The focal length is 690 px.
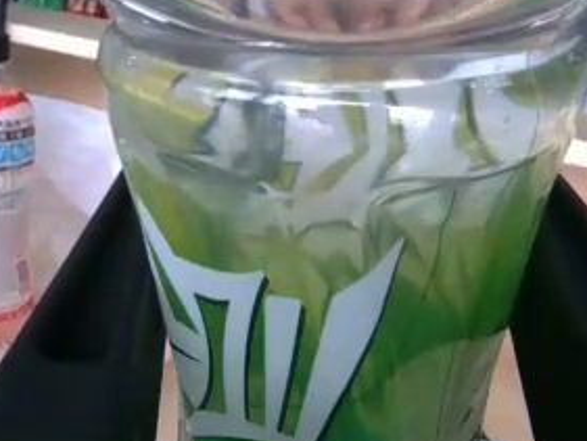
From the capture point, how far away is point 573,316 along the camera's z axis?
8.5cm

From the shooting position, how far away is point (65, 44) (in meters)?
0.643

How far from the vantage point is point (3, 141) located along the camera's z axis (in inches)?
15.89

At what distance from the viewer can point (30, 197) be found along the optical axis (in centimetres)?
44.4

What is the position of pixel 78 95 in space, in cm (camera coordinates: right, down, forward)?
(-23.6, -13.8, 73.3)

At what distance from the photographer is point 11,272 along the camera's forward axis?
1.447 ft

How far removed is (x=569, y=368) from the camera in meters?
0.085

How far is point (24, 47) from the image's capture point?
707 millimetres

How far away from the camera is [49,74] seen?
73.6 centimetres

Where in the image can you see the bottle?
(337,222)
